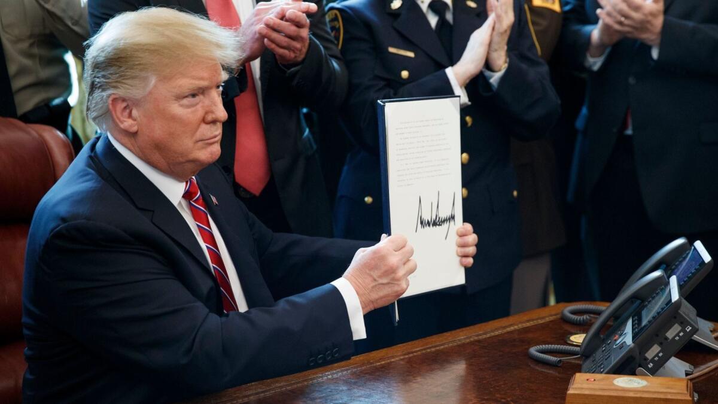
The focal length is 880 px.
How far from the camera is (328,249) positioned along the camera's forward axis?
227 centimetres

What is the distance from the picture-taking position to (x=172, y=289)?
170 centimetres

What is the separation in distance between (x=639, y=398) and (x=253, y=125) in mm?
1419

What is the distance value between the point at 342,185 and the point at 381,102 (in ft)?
3.07

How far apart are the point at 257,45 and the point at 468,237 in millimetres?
825

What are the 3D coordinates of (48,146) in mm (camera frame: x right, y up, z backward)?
(-842, 151, -2389)

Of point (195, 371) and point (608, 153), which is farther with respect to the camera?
point (608, 153)

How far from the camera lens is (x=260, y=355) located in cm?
171

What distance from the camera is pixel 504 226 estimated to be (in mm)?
2742

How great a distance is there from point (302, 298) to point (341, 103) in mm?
932

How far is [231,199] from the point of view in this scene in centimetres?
220

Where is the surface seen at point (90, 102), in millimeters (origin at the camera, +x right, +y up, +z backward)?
(-572, 211, -1876)

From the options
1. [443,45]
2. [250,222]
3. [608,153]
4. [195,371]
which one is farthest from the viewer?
[608,153]

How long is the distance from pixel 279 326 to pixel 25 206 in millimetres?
957

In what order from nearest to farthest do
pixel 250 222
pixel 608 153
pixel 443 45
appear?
pixel 250 222, pixel 443 45, pixel 608 153

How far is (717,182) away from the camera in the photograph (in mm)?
3109

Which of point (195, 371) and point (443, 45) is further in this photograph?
point (443, 45)

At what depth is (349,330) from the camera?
6.00 feet

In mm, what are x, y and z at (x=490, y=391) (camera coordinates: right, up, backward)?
(262, -375, -1751)

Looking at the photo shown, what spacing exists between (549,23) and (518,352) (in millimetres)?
1640

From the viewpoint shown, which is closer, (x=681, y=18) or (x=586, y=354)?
(x=586, y=354)

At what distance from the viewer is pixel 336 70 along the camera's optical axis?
2.57m

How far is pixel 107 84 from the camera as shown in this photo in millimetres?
1808
